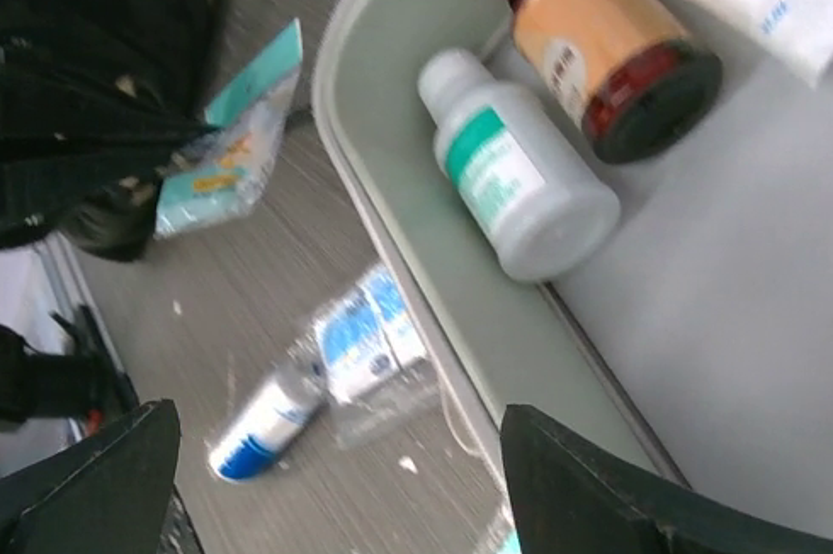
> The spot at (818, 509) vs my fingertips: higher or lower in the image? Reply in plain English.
The spot at (818, 509) is lower in the image.
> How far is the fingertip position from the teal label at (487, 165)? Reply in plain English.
Looks like 13.2 cm.
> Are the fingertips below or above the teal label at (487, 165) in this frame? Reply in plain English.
In the frame, the fingertips are below the teal label at (487, 165).
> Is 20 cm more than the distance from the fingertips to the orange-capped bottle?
Yes
